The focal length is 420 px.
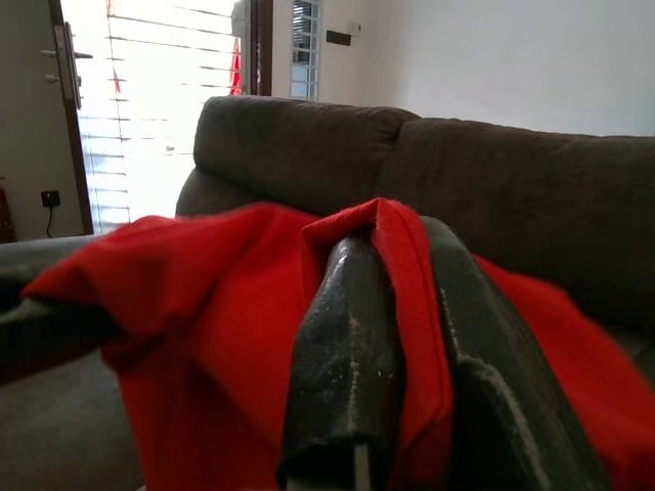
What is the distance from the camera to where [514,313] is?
6.0 centimetres

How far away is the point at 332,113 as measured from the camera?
78.8 centimetres

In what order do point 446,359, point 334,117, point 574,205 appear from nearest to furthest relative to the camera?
point 446,359 → point 574,205 → point 334,117

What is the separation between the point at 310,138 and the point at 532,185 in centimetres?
43.2

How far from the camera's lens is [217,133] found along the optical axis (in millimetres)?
995

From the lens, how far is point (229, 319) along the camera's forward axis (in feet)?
0.336

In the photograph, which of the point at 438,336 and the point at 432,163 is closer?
the point at 438,336

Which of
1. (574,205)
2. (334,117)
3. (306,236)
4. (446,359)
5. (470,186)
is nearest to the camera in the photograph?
(446,359)

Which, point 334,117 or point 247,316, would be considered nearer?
point 247,316

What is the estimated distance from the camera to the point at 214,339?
101 millimetres

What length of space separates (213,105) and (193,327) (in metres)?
1.031

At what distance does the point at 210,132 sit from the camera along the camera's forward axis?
1.024 meters

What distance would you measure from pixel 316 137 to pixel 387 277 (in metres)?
0.753

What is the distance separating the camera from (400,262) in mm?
64

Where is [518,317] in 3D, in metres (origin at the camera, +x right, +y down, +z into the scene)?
(0.028, 0.011, 0.060)

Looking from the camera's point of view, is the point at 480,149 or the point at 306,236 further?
the point at 480,149

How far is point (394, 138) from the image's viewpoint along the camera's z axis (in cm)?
72.5

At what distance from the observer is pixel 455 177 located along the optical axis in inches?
22.07

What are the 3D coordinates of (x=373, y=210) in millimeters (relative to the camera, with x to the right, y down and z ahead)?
(9, -6, 78)

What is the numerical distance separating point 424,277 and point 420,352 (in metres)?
0.012

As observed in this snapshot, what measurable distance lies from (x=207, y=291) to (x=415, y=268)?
0.219 feet

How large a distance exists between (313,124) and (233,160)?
0.240 metres

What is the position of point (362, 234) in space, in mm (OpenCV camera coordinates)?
(7, -1, 76)
